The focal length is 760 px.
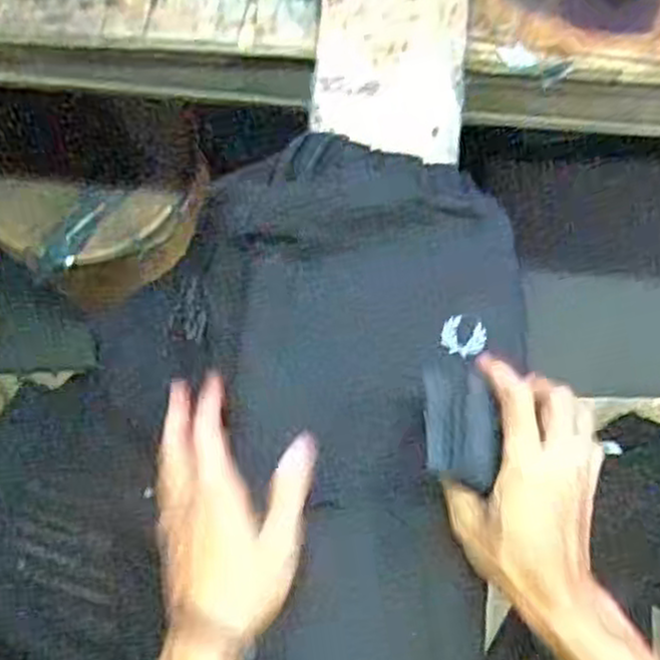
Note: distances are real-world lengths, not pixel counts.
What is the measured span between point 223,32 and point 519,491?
50.8cm

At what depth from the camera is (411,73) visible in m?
0.68

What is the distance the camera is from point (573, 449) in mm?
463

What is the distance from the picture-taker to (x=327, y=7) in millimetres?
722

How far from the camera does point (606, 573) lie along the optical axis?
129.6 centimetres

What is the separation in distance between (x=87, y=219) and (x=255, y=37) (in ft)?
1.70

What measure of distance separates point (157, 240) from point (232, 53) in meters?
0.47

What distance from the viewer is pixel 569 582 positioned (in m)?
0.43

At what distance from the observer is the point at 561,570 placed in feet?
1.42

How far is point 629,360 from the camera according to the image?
5.459 ft

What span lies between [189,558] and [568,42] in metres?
0.57

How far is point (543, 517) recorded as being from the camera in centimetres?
44.4

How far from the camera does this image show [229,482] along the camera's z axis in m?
0.45

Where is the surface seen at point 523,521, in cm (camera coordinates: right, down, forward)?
(11.7, 11.7, 44.3)

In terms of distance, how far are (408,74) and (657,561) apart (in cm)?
101.5

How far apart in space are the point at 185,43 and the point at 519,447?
502 mm

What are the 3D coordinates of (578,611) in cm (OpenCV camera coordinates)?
(14.4, 16.4, 41.8)

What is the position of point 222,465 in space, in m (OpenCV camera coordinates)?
(-0.066, 0.085, 0.459)
